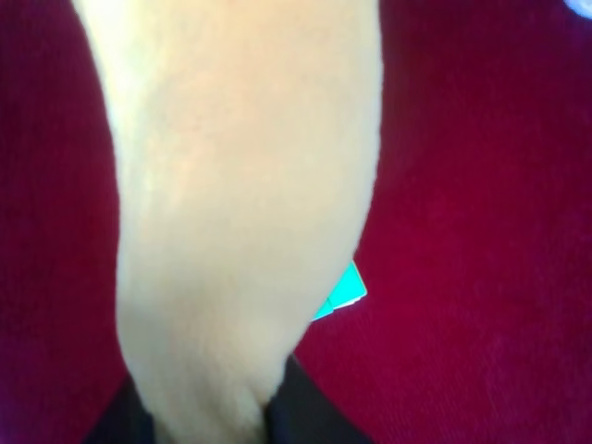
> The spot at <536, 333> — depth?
319 mm
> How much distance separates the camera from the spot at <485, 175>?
325 mm
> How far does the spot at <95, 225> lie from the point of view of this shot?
329 mm
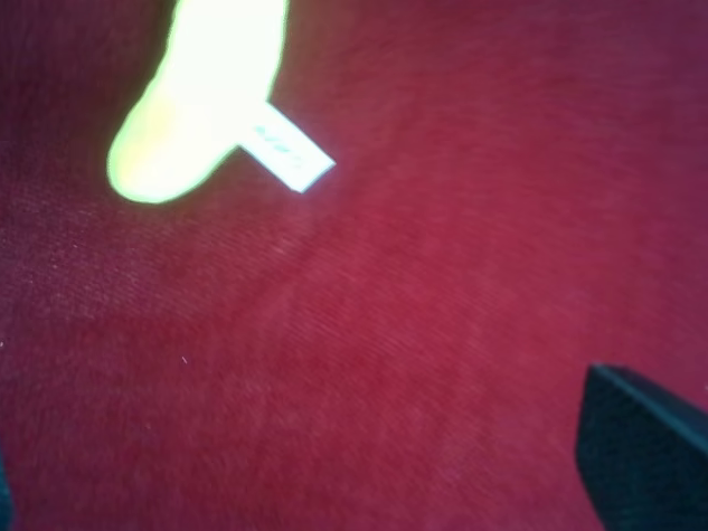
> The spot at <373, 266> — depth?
323 mm
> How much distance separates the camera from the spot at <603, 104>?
334 mm
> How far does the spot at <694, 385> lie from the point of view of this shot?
341 mm
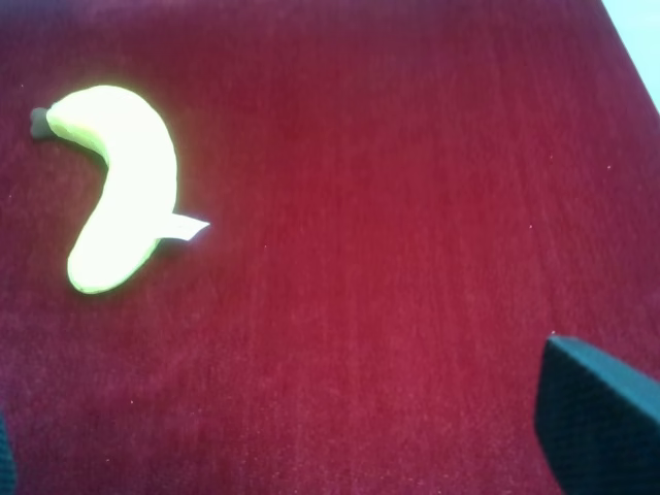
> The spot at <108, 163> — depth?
444 mm
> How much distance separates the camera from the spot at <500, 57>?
547 mm
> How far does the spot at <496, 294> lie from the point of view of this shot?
418 mm
